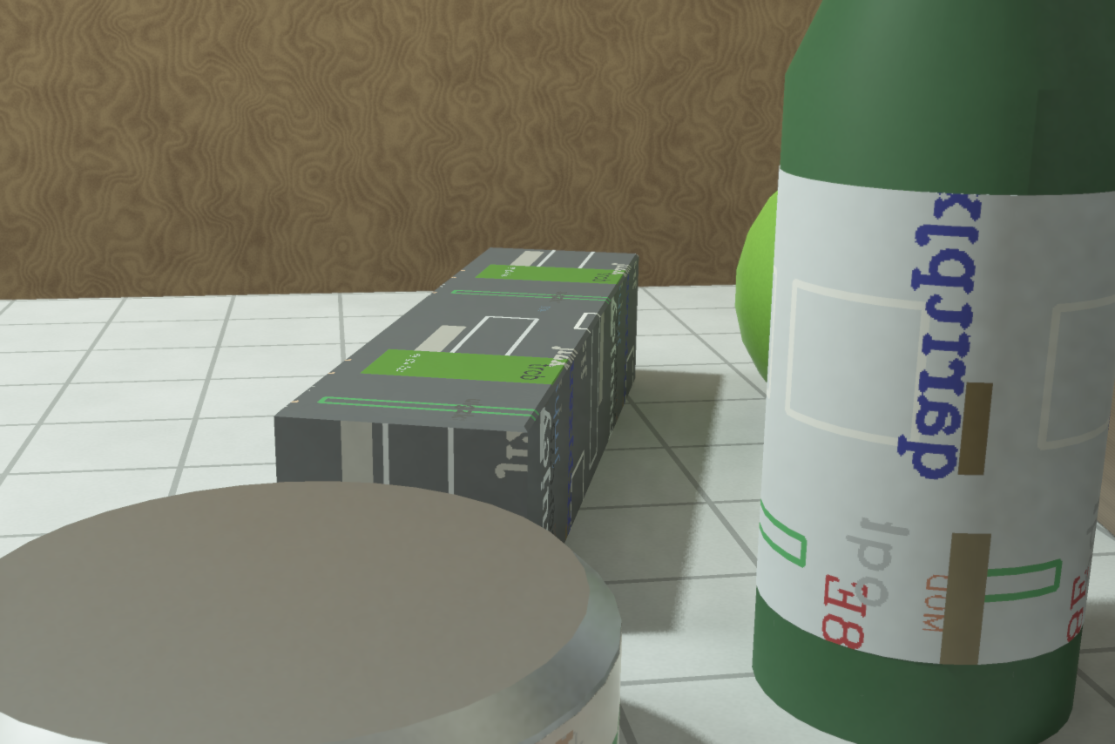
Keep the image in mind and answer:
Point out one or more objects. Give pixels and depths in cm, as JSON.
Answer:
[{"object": "box", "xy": [482, 388], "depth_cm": 24.4}]

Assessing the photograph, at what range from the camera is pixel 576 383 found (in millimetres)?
274

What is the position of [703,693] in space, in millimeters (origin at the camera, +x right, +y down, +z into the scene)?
(23, 51, 213)

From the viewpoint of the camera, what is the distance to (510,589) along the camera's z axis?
0.166 metres

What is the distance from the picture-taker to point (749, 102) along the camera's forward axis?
0.645 meters

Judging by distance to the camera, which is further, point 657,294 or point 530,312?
point 657,294

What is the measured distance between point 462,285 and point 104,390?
0.114 m

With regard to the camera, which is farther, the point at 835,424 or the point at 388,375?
the point at 388,375

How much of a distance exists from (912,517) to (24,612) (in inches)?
4.58

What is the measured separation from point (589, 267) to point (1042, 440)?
190mm

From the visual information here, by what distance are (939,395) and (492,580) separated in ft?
0.215

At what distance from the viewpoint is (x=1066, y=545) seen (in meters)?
0.192

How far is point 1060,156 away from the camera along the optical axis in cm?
17.4

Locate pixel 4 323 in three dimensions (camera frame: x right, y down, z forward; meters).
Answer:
(-0.187, -0.016, 0.453)

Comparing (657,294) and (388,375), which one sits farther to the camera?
(657,294)

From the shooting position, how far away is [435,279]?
64.2cm

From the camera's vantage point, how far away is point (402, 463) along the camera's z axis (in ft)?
0.744

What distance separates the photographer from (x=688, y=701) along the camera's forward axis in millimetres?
210
